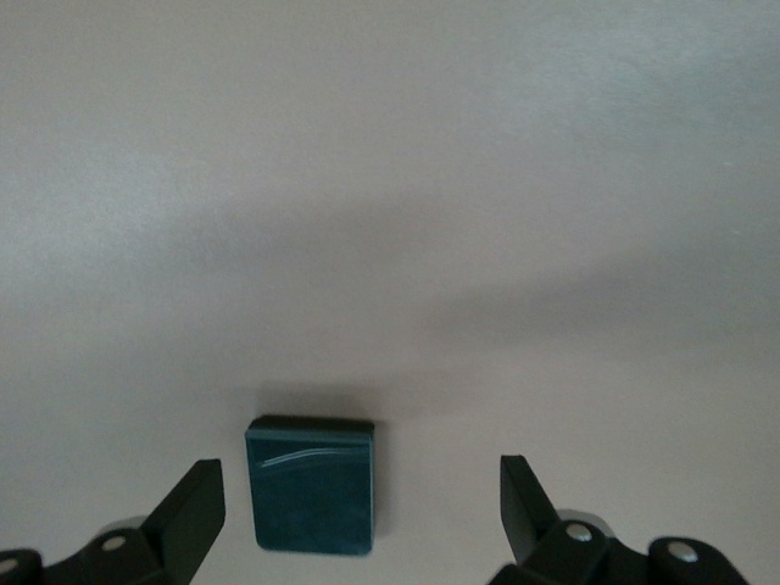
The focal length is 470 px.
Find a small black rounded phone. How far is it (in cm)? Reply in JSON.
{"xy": [312, 502], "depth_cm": 26.4}
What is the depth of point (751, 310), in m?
0.23
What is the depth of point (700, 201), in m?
0.22
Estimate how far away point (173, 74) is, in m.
0.22
